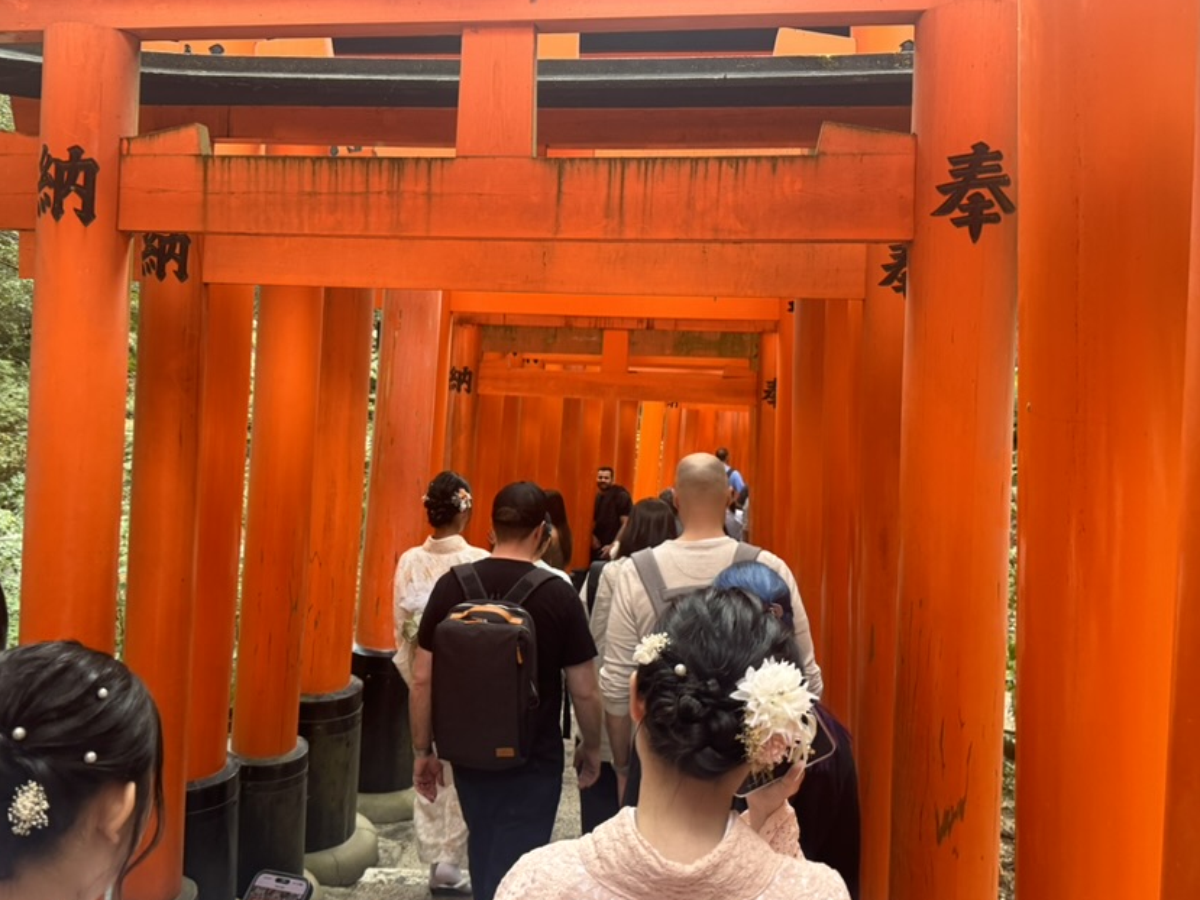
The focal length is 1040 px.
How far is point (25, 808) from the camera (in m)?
1.323
